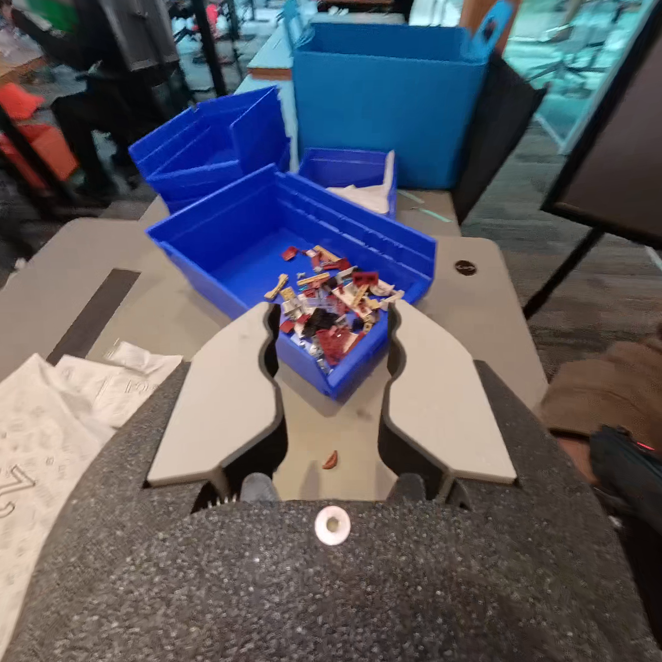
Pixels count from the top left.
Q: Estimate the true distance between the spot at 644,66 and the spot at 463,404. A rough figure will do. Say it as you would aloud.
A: Sixty-seven centimetres.
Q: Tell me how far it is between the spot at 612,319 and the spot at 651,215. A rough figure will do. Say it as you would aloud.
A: One hundred twenty-two centimetres.
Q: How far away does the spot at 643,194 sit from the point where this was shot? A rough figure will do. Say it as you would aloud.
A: Forty-nine centimetres.
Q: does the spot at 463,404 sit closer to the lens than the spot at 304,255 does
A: Yes.
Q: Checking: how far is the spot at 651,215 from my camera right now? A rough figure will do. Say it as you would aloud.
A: Fifty centimetres.
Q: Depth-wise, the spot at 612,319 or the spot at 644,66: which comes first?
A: The spot at 644,66.
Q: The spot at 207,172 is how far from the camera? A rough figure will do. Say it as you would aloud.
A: Fifty-three centimetres.
